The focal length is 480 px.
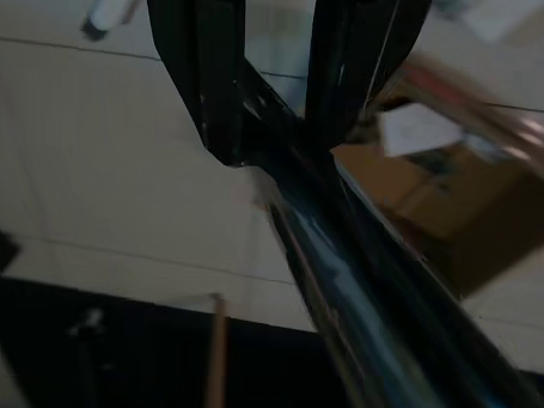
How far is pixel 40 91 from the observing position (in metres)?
0.83

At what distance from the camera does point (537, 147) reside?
749 millimetres

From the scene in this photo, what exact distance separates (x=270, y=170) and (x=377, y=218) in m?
0.02

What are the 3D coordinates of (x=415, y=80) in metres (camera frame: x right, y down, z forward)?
(0.189, -0.165, 0.654)

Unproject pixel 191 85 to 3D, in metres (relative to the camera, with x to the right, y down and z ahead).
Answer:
(-0.014, -0.021, 0.082)

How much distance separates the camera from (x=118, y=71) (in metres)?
0.80

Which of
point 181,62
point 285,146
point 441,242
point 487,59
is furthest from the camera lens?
point 441,242

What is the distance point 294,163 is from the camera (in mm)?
98

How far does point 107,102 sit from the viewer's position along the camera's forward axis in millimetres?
831

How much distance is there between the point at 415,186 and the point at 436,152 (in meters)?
0.08

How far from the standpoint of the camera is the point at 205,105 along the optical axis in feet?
0.28

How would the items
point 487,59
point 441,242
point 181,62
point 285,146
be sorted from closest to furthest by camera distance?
point 181,62 → point 285,146 → point 487,59 → point 441,242

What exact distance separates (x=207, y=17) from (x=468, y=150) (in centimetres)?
81.3

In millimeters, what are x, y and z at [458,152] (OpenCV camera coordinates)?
(305, -85, 814)

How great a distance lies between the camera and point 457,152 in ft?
2.67

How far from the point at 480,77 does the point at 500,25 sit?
123 millimetres

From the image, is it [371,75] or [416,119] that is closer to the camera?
[371,75]

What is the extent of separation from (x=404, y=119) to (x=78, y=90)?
0.56m

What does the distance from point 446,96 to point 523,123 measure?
0.617 feet

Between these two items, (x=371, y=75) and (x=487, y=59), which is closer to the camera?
(x=371, y=75)

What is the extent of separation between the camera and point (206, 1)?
66 millimetres

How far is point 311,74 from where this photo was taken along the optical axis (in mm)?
94

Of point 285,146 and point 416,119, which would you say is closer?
point 285,146
